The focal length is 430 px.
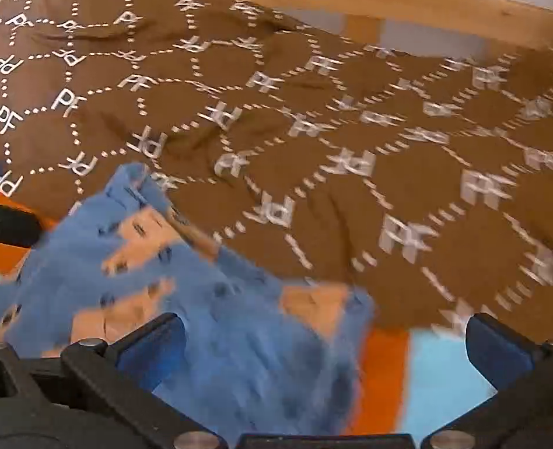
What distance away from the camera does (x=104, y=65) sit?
0.424m

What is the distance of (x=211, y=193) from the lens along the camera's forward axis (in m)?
0.328

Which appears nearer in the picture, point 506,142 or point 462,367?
point 462,367

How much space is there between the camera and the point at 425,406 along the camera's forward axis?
191 mm

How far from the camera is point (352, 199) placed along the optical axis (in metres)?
0.296

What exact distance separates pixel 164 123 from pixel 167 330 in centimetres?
30.7

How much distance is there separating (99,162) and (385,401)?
319 millimetres

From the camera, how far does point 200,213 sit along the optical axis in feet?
1.026

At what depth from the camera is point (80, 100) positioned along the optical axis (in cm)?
39.4

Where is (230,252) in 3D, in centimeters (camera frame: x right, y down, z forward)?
(-3.0, 1.8, 28.0)

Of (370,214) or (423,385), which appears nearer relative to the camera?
(423,385)

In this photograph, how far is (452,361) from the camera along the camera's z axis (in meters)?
0.212

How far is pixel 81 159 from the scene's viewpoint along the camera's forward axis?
0.379 meters

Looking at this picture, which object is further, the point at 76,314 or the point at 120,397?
the point at 76,314

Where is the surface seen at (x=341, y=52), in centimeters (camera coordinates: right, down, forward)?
(7.5, -20.9, 49.2)

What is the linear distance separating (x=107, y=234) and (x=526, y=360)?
259mm

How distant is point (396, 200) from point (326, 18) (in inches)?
13.80
